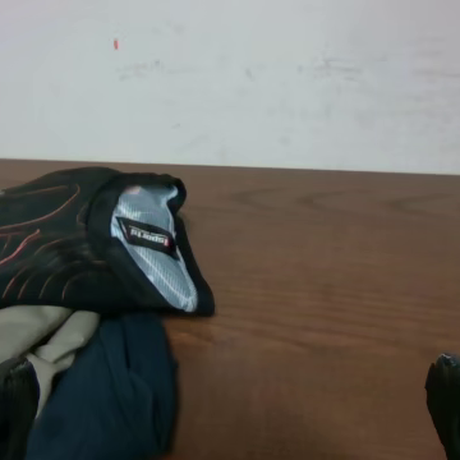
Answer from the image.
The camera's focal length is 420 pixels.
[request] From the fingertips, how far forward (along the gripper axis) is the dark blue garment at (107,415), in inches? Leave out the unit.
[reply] 3.5
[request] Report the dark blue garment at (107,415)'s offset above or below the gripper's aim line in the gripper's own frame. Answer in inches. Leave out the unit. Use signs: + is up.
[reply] -4.7
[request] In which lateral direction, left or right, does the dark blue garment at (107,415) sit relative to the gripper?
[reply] left
